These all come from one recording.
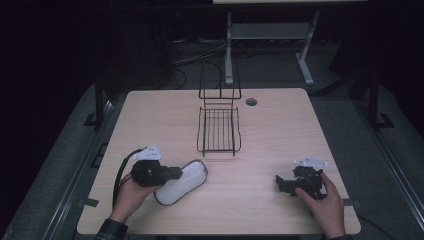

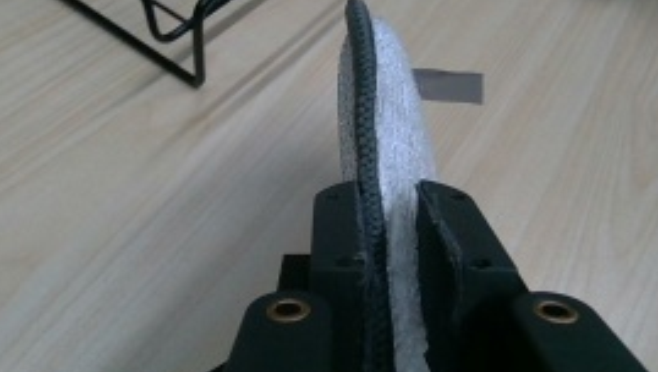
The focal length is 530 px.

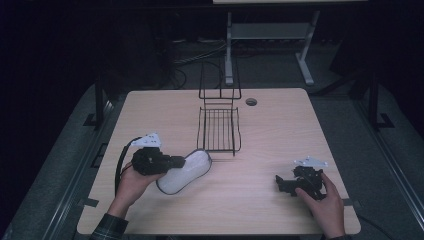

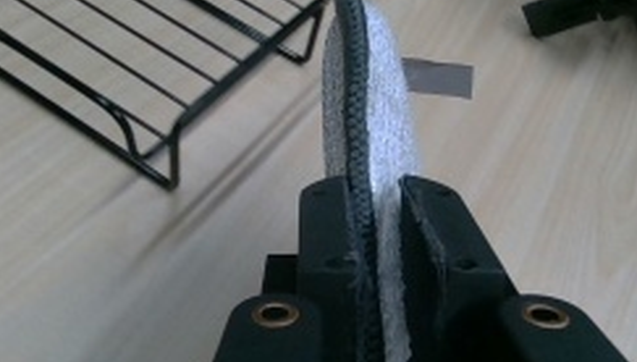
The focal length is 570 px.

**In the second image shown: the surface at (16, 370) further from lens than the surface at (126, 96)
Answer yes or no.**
no

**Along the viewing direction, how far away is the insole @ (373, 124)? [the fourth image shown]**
125mm

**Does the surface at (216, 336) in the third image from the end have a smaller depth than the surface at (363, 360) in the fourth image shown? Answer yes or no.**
no

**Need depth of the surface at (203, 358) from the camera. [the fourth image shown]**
202mm

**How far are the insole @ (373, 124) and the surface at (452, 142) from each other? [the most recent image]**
180mm

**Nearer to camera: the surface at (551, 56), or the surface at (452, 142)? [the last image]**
the surface at (452, 142)

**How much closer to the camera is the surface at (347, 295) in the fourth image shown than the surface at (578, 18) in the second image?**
227mm

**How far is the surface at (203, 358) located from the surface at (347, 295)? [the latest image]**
140mm

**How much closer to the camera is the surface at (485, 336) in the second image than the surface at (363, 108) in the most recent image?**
48mm

